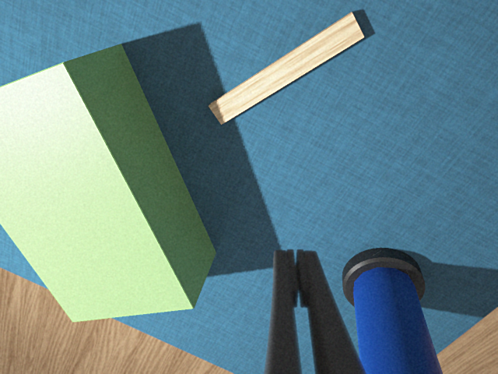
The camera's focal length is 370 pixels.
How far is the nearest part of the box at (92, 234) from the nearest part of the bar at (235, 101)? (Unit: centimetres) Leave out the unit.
6.4
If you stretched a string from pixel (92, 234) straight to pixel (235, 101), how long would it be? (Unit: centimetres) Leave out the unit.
18.9
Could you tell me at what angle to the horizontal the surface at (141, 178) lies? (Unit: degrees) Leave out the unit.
90
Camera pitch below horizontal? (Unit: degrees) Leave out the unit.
59
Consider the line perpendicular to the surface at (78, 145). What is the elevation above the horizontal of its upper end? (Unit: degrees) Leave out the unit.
90
